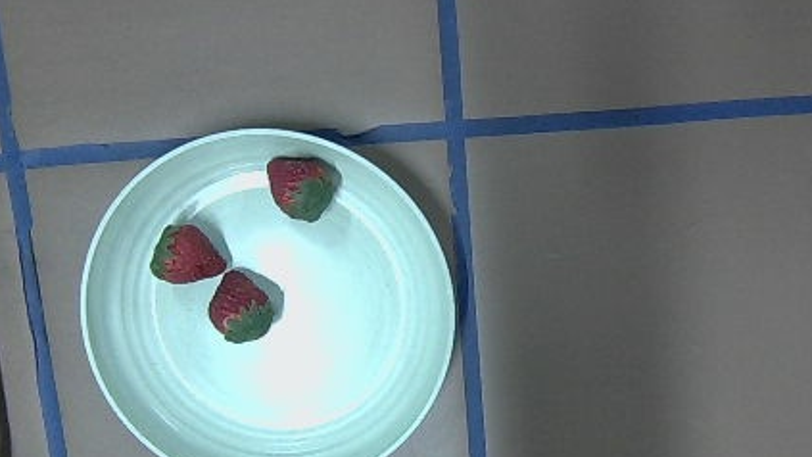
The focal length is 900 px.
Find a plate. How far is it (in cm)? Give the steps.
Location: (315, 400)
Opposite edges: (81, 309), (453, 309)
Size in the image = 453 - 81 = 372 px
Physical size ~ 19.5 cm
Depth = focal length * physical size / size in the image = 900 * 19.5 / 372 = 47.2 cm
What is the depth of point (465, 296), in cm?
50.0
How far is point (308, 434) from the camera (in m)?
0.504
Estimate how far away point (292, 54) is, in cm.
47.3
